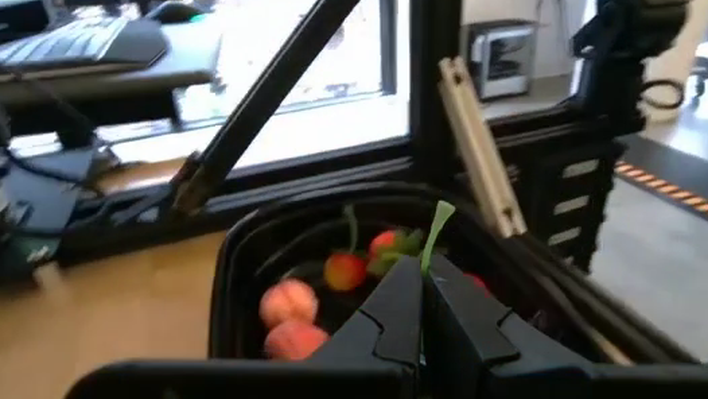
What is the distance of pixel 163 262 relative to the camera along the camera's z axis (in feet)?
1.082

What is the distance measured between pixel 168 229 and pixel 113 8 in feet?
9.236

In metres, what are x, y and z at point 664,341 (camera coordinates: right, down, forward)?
(0.169, 0.077, 0.225)

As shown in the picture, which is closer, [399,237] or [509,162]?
[399,237]

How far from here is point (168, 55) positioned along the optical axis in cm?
63.6

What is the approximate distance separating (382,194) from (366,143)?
14.4 cm

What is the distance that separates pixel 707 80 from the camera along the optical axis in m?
3.076

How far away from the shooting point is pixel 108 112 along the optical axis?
1.786ft

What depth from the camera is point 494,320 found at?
69mm

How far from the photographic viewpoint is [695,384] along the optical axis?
0.109 feet

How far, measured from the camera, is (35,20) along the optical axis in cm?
76.7

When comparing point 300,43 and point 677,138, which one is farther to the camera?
point 677,138

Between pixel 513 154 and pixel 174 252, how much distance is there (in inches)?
12.77

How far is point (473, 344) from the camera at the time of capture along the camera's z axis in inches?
2.45

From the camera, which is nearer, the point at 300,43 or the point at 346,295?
the point at 346,295

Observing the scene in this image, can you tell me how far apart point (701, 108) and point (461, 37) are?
11.538ft

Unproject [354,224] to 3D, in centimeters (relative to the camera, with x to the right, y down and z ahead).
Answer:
(0.1, 1.7, 29.7)
